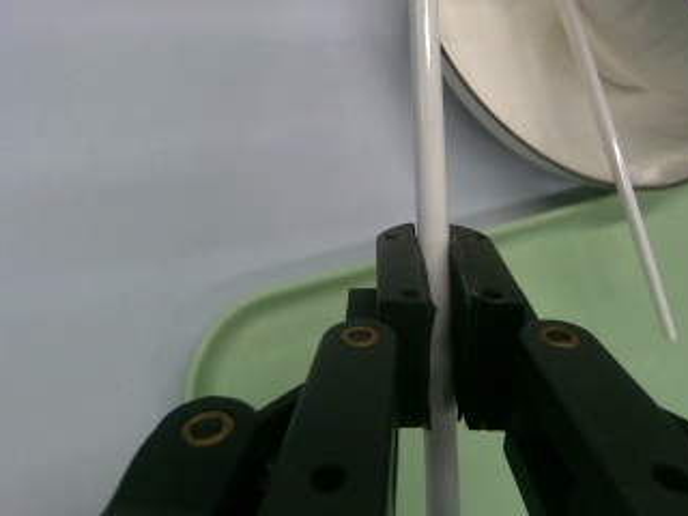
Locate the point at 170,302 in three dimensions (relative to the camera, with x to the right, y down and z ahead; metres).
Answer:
(-0.057, 0.015, 0.161)

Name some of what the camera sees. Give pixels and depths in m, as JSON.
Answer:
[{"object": "glossy glazed plate", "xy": [676, 140], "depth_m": 0.213}, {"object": "smooth white chopstick", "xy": [426, 130], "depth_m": 0.096}]

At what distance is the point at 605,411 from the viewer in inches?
2.17

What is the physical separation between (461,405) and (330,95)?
14.7cm

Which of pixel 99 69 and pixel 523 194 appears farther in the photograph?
pixel 523 194

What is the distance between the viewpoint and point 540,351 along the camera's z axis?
0.221 ft

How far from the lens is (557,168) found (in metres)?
0.174

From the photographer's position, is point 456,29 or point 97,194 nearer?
point 97,194

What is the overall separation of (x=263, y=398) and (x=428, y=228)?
0.092 metres

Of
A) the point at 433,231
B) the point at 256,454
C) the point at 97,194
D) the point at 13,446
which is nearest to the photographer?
the point at 256,454

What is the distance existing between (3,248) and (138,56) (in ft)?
0.268

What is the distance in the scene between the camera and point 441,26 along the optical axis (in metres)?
0.204

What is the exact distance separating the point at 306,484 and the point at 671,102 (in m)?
0.259

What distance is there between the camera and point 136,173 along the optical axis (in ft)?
0.554

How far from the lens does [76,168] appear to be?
0.541 feet

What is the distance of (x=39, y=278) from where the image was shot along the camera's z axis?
0.155m

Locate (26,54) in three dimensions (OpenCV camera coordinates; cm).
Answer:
(-10.9, -7.0, 17.0)

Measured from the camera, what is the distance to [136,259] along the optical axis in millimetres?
162
